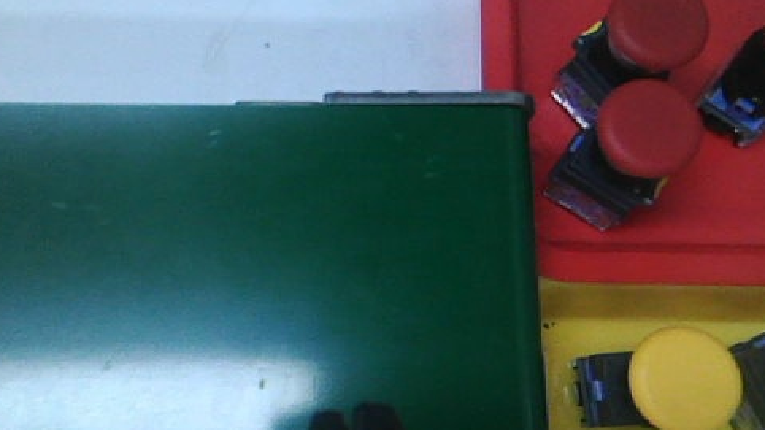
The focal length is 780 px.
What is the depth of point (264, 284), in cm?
27.8
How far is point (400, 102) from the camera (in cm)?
29.2
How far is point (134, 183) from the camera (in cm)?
28.4
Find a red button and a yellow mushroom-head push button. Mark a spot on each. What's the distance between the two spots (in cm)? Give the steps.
Red button: at (648, 126), depth ≈ 28.4 cm
Yellow mushroom-head push button: at (683, 372), depth ≈ 26.6 cm
Difference across the image ≈ 8.6 cm
Depth difference = 28.4 − 26.6 = 1.8 cm
Total distance = √(difference across the image² + depth difference²) = √(8.6² + 1.8²) = 8.8 cm
